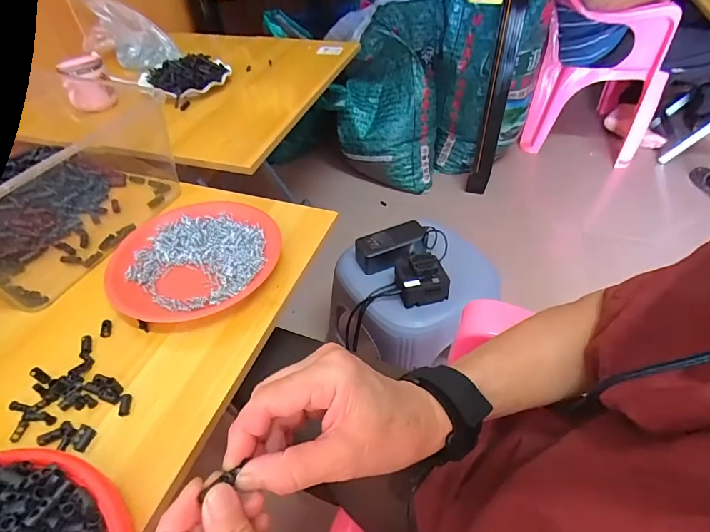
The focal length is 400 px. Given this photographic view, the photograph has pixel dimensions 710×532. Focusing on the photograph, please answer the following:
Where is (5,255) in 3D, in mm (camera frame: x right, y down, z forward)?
(-429, -13, 495)

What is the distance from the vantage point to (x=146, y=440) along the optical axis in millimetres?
353

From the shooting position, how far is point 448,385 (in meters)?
0.263

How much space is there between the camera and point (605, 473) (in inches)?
9.56

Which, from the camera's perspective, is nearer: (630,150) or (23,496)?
(23,496)

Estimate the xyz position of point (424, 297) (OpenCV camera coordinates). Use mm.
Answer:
(115, 51, 668)

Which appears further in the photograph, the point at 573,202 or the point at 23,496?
the point at 573,202

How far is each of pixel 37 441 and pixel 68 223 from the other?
12.17 inches

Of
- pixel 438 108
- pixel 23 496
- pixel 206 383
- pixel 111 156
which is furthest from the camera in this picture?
pixel 438 108

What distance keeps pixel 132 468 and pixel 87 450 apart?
0.145ft

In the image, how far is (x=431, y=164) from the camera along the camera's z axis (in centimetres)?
140.4

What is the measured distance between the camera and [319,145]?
57.35 inches

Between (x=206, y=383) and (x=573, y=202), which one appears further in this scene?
(x=573, y=202)

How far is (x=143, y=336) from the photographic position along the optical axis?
43.0 cm

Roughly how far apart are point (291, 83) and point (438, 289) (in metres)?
0.838

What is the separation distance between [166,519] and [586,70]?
5.376ft

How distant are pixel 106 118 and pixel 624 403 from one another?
0.939 metres

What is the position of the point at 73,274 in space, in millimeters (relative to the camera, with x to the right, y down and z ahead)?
(-338, 10, 485)

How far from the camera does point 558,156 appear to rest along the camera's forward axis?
4.992 ft

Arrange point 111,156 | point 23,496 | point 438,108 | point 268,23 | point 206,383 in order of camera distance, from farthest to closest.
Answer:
1. point 438,108
2. point 268,23
3. point 111,156
4. point 206,383
5. point 23,496

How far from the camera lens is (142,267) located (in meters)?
0.477

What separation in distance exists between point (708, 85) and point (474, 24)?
0.768 metres

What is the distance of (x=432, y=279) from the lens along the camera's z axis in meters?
0.663
